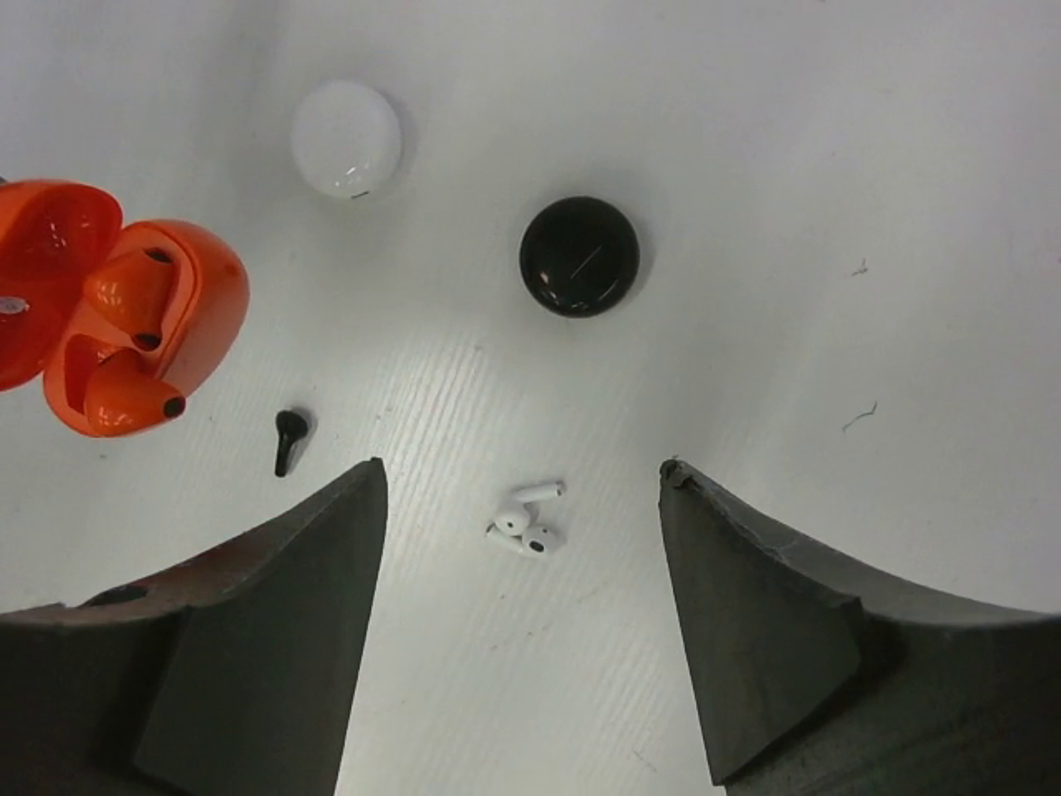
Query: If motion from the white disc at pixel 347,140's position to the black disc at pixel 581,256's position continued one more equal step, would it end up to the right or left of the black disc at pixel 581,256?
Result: right
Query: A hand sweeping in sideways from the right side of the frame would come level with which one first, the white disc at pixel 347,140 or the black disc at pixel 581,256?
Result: the black disc
